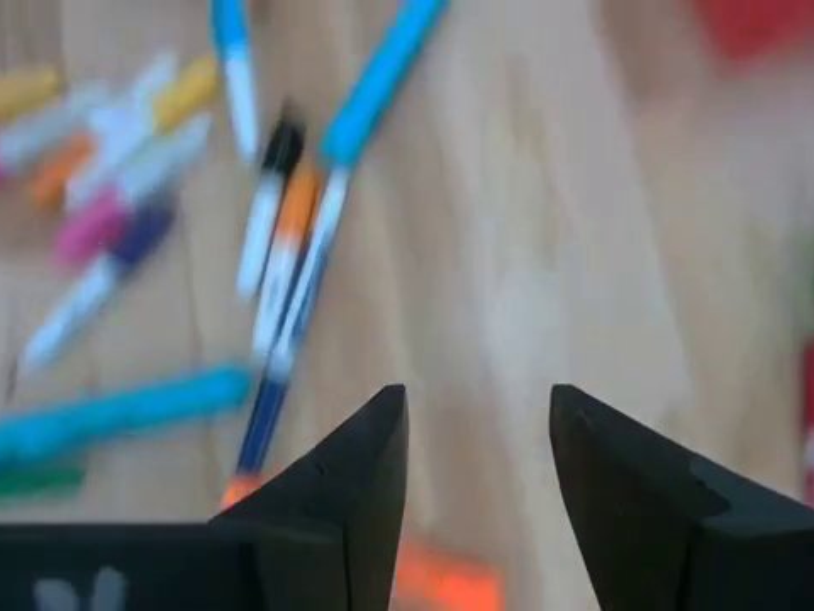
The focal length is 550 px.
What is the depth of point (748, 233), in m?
0.275
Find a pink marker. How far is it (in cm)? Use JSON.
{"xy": [94, 228], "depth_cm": 23.4}
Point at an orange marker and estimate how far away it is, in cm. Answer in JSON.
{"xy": [306, 184], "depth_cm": 24.5}
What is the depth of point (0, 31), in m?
0.253
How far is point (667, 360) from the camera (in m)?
0.260
